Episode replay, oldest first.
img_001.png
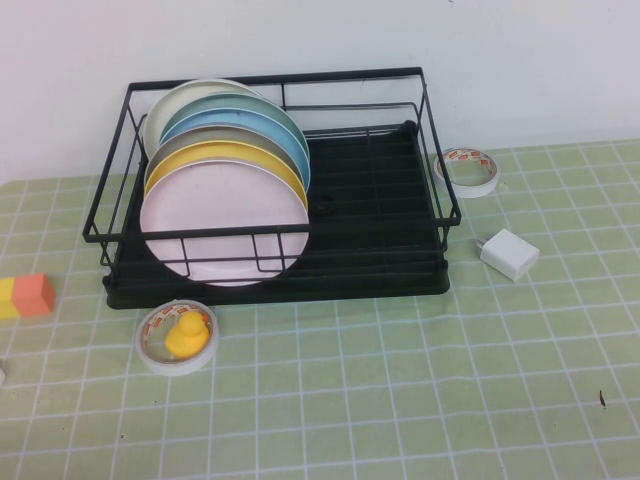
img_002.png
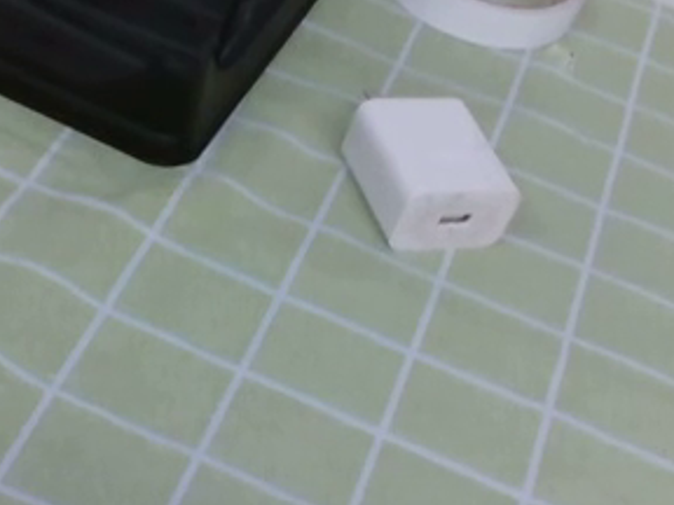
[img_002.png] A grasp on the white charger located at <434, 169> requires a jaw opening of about 0.05 m.
